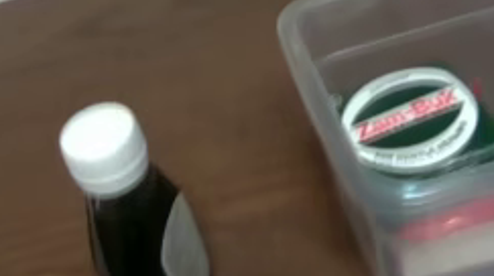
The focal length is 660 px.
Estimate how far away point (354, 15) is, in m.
0.312
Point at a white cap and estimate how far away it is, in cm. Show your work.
Position in the image: (102, 141)
Edges: (84, 109), (125, 191)
Size in pixels = √((125 − 84)² + (191 − 109)²) = 92 px
Physical size ≈ 3.5 cm
Distance = focal length × physical size ÷ size in pixels = 660 × 3.5 ÷ 92 = 25.1 cm
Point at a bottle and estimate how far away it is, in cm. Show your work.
Position in the image: (147, 244)
Edges: (92, 242), (186, 205)
Size in pixels = √((186 − 92)² + (242 − 205)²) = 101 px
Physical size ≈ 4.2 cm
Distance = focal length × physical size ÷ size in pixels = 660 × 4.2 ÷ 101 = 27.4 cm
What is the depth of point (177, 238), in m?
0.274
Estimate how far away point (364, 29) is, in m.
0.318
